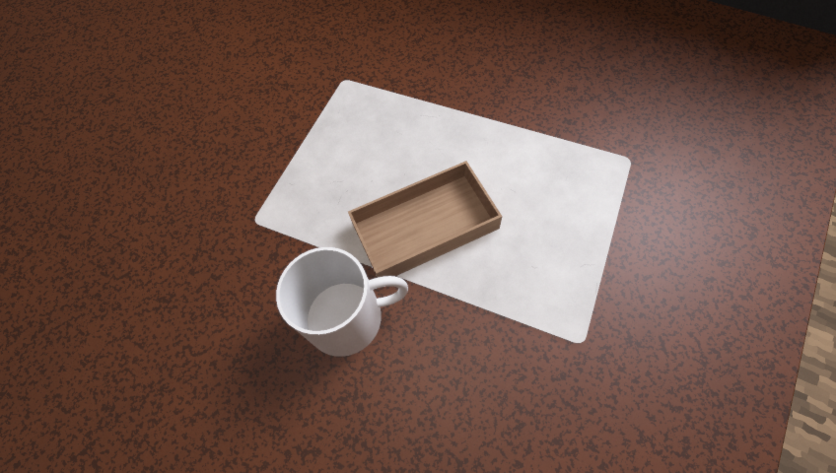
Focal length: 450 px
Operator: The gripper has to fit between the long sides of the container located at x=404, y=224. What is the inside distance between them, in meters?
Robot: 0.083
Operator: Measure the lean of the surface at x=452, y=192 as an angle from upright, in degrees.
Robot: 90
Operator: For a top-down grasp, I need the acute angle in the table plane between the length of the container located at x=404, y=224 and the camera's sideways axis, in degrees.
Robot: 25
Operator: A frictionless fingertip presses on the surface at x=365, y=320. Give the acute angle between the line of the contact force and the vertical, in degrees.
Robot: 90
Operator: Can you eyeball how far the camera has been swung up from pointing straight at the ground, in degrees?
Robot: 26
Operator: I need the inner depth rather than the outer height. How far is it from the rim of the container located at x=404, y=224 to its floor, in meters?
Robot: 0.029
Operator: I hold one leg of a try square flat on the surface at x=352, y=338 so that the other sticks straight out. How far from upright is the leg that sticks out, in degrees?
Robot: 90
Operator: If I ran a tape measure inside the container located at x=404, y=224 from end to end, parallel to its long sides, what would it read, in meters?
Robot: 0.155
